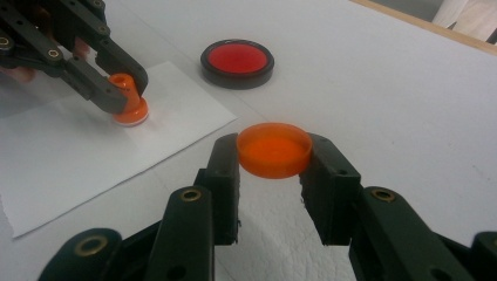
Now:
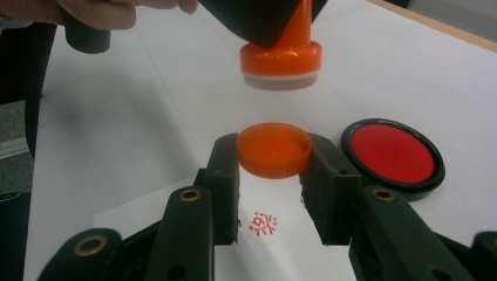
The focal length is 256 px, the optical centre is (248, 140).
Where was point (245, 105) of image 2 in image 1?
[130, 44]
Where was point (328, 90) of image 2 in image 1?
[204, 29]
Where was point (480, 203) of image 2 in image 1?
[298, 85]
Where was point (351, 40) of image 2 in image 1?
out of view
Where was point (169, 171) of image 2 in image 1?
[57, 91]
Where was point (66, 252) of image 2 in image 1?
on the gripper
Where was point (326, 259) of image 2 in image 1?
[180, 125]
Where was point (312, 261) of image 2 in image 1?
[169, 128]
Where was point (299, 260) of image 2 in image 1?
[159, 128]
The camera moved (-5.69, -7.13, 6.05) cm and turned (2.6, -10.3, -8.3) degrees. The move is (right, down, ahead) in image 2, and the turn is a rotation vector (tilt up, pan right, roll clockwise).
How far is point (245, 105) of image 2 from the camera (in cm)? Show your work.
In image 1: (130, 44)
Lens distortion: small
Corrected for the turn = (130, 44) rotated by (-2.6, 10.3, 8.3) degrees = (196, 50)
Disparity in y = 50 - 105 = -55 px
Pixels from centre = 50 - 140 = -90 px
Depth = (focal length · move down - pixels from centre · move ahead) / disparity = (256 · (-7.13) - (-90) · 6.05) / (-55) = (-1825.28 - (-544.5)) / (-55) = -1280.78 / (-55) = 23.3 cm
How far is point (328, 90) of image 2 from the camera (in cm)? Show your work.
In image 1: (204, 29)
Lens distortion: small
Corrected for the turn = (204, 29) rotated by (-2.6, 10.3, 8.3) degrees = (266, 42)
Disparity in x = 266 - 328 = -62 px
Pixels from centre = 266 - 248 = 18 px
Depth = (focal length · move right - pixels from centre · move ahead) / disparity = (256 · (-5.69) - 18 · 6.05) / (-62) = (-1456.64 - 108.9) / (-62) = -1565.54 / (-62) = 25.3 cm
